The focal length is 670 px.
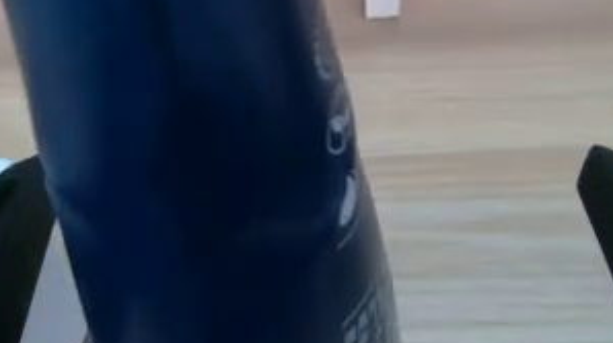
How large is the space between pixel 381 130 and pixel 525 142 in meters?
0.058

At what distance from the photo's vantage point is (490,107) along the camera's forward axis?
29.6 centimetres

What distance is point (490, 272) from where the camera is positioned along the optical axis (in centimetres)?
22.5

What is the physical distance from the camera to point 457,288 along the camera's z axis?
0.221 meters

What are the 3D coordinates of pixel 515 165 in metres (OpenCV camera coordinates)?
(0.080, -0.002, 0.265)

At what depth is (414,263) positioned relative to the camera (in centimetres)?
23.1

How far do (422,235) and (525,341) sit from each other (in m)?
0.053

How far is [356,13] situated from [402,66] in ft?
0.193

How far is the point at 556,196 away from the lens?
25.0 centimetres

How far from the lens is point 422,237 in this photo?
0.240 metres

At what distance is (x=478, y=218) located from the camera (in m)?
0.245

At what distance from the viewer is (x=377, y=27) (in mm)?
356

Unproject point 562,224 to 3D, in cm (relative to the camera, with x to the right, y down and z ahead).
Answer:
(8.8, 1.9, 23.8)

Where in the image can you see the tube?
(217,200)

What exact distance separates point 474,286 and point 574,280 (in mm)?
32
